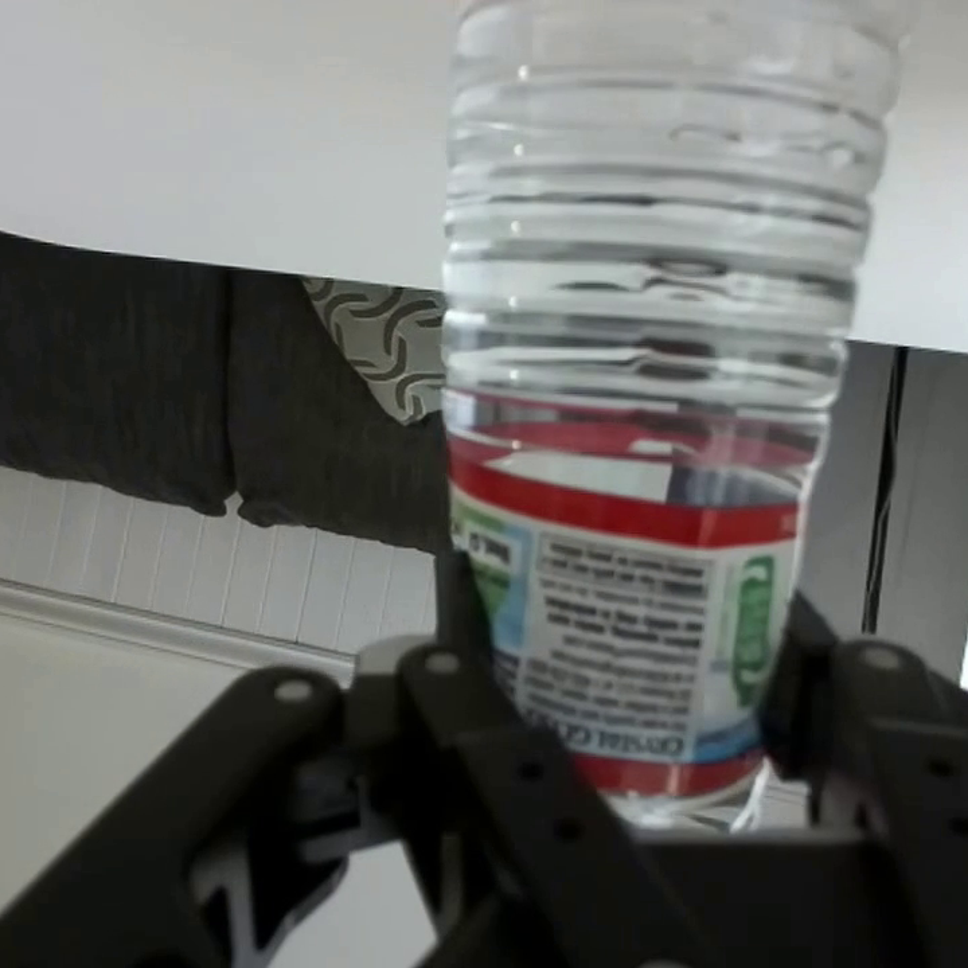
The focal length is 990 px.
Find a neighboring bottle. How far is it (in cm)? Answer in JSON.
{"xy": [667, 143], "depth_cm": 12.1}
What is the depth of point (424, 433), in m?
1.53
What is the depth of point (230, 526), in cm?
196.3
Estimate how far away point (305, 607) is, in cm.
191.6
